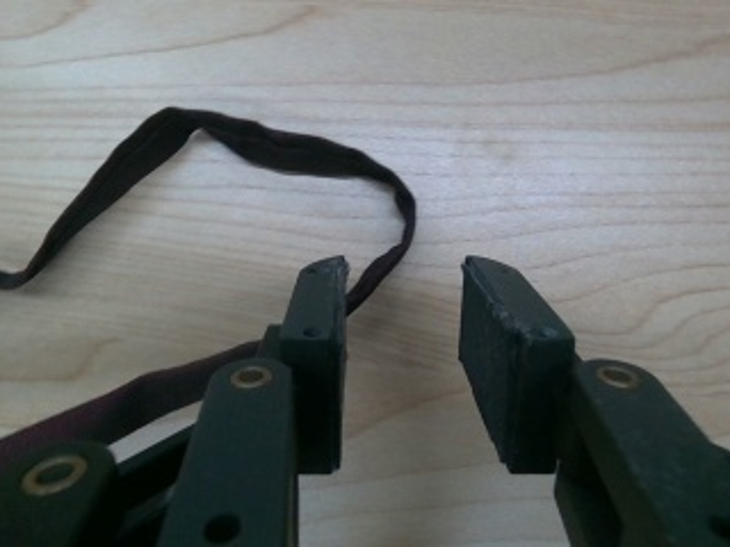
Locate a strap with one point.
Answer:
261,147
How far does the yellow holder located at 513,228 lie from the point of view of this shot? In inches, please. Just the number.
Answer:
Not in the image
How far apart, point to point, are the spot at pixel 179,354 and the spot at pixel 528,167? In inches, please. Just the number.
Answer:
4.3
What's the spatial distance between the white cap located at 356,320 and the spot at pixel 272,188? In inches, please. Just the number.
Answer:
Not in frame
